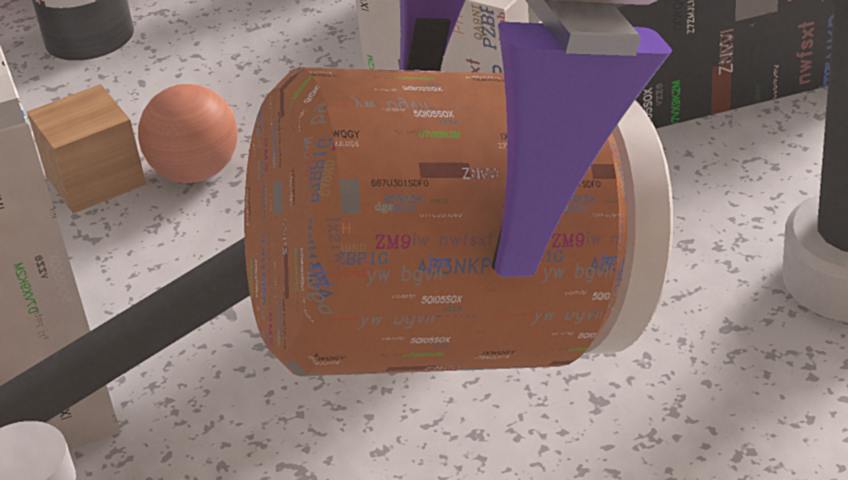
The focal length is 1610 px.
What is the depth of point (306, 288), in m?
0.429
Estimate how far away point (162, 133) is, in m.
0.896
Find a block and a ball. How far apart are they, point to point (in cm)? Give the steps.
Block: pixel (87, 148), depth: about 90.3 cm
Ball: pixel (187, 133), depth: about 89.4 cm
Difference across the image: about 5.8 cm
Depth difference = 90.3 - 89.4 = 0.9 cm
Distance = sqrt(difference across the image^2 + depth difference^2) = sqrt(5.8^2 + 0.9^2) = 5.9 cm
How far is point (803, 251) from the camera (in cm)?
78.4
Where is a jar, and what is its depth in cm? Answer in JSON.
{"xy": [422, 228], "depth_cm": 42.7}
